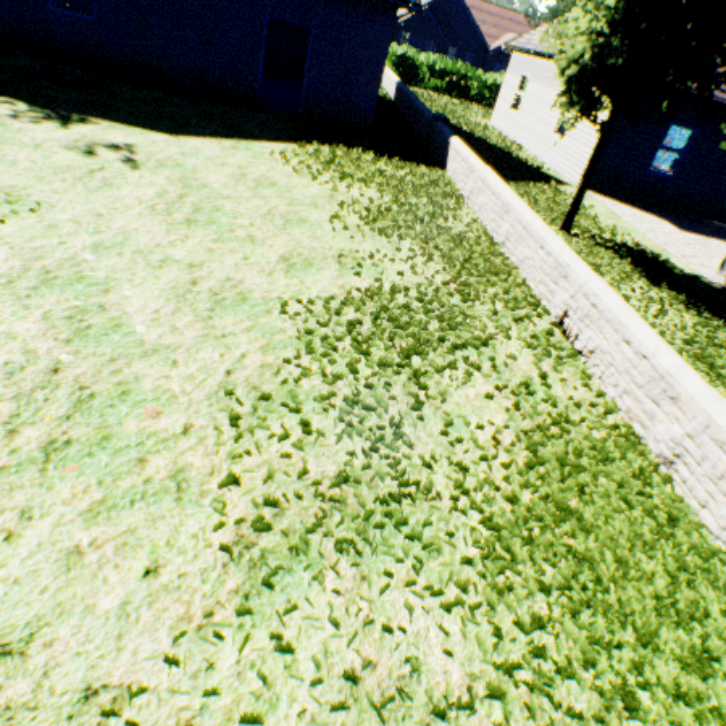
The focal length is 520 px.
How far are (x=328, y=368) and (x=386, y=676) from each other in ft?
8.44

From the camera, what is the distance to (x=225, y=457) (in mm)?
3734

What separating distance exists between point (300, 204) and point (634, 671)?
7.22 metres

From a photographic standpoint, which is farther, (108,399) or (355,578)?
(108,399)

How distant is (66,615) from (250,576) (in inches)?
34.1

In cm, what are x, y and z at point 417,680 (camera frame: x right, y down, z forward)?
(29, 162, 282)

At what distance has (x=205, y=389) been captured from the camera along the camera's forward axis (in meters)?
4.24

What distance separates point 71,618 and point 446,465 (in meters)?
2.51

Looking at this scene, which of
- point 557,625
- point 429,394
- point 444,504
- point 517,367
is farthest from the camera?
point 517,367

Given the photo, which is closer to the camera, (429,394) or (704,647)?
(704,647)

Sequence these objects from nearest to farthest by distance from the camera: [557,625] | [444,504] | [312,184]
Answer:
[557,625] → [444,504] → [312,184]

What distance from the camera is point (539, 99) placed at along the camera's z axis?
1872cm

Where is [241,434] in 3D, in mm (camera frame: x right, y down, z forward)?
(-861, 497, 3878)

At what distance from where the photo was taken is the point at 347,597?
310cm

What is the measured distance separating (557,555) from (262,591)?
6.50 ft

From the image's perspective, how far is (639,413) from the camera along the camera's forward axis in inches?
196

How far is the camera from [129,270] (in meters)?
5.43

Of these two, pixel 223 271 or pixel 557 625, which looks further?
pixel 223 271

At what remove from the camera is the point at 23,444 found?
3483mm

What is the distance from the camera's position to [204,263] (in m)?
5.89

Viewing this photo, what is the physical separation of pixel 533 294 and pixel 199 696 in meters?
6.22

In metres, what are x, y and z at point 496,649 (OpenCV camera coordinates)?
(0.76, 1.60, 3.03)

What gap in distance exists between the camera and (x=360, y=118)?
14018 mm
